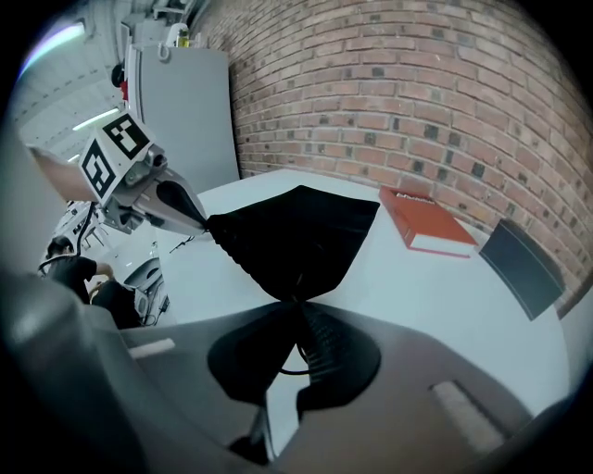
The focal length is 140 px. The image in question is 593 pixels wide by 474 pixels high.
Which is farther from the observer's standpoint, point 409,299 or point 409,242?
point 409,242

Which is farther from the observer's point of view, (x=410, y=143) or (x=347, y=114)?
(x=347, y=114)

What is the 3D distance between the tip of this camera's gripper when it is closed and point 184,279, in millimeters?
164

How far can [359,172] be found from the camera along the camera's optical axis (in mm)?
481

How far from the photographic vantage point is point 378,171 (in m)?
0.436

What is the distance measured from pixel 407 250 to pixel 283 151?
2.229 ft

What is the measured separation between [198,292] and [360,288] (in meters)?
0.203

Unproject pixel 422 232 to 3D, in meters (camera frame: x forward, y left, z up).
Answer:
(0.191, -0.206, 0.001)

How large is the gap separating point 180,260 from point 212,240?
6.6 cm

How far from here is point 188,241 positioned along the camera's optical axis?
0.226m

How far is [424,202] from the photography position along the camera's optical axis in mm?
292

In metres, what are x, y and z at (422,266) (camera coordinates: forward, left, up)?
(0.177, -0.194, -0.052)

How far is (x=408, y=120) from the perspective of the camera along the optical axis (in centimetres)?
29.1

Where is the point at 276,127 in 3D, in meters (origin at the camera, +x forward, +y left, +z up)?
(0.593, 0.113, 0.530)

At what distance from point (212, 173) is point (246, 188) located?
0.477 metres

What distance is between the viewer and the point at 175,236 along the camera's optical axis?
0.778ft

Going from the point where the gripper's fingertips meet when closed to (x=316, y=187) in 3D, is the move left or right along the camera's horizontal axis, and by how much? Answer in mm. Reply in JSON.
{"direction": "right", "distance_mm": 63}

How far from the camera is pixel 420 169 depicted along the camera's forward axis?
0.343 m

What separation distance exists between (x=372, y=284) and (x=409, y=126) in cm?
48.5

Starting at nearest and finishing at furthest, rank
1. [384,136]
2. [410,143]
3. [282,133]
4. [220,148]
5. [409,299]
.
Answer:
[409,299] < [410,143] < [384,136] < [282,133] < [220,148]

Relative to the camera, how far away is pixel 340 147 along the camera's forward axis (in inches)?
18.78

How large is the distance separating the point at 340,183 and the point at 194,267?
496mm

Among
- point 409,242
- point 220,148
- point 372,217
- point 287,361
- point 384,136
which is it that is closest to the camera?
point 287,361

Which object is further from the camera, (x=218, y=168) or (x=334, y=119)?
(x=218, y=168)

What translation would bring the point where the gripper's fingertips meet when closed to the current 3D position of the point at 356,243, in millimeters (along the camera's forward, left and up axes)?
(105, -97, 37)

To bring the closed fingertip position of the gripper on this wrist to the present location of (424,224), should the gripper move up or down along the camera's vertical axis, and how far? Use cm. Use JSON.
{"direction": "up", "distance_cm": 7.0}

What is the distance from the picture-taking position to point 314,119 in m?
0.472
